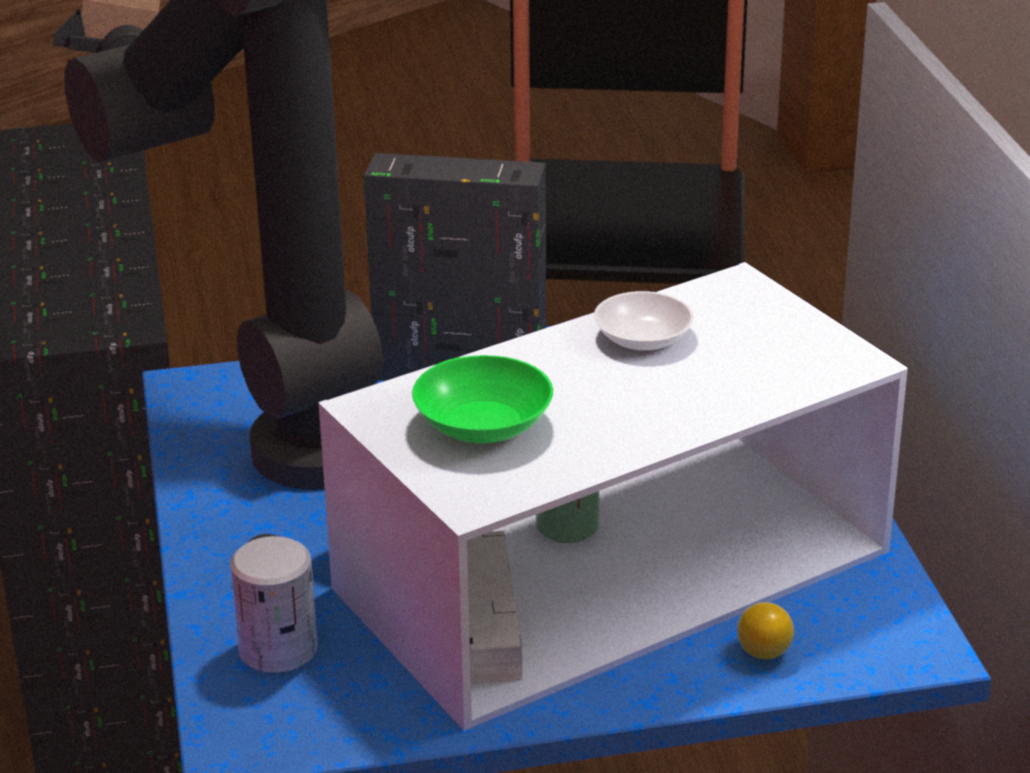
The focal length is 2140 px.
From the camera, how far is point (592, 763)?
3.235 meters

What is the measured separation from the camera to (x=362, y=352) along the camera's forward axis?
221.8 centimetres

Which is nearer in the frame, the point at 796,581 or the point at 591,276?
the point at 796,581

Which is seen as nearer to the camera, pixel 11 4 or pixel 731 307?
pixel 731 307

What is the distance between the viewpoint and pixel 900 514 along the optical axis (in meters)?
2.503

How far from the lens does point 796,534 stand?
2.163 metres

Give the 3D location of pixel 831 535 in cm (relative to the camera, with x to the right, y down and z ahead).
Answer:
(32.0, 15.1, 216.1)

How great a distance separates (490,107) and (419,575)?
3.476m

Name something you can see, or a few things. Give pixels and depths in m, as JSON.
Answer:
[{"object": "ball", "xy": [765, 630], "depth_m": 1.975}, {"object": "can", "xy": [274, 604], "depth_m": 1.950}]

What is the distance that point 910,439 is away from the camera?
244.2cm

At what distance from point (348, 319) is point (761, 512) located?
47.1 cm

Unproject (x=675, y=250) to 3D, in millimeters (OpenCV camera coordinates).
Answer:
(275, -233, 3659)

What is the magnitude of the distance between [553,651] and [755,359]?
13.40 inches

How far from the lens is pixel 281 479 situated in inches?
88.72

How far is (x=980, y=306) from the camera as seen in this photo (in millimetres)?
2189

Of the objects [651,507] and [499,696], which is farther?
[651,507]

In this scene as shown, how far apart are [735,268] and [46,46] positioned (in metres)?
3.293

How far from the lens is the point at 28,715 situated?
3111 millimetres
